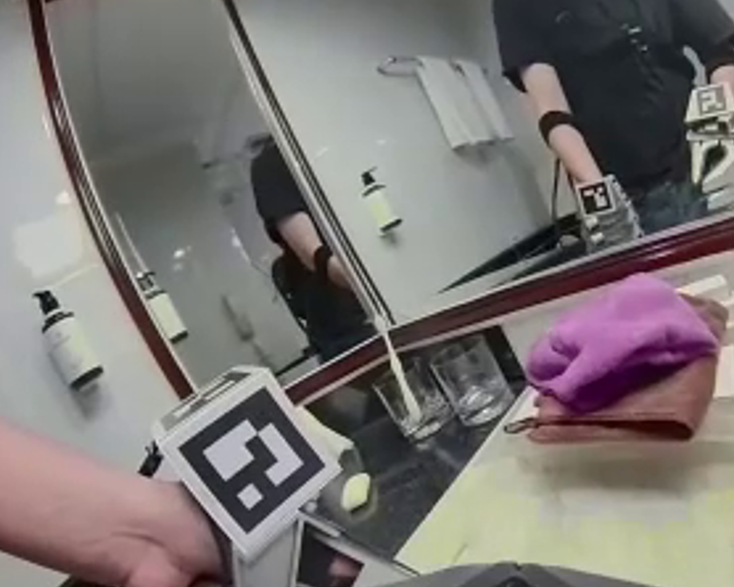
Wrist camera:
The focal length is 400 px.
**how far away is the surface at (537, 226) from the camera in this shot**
1.68 metres

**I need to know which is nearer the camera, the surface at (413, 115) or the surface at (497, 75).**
The surface at (413, 115)

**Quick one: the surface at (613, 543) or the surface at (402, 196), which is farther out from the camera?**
The surface at (402, 196)

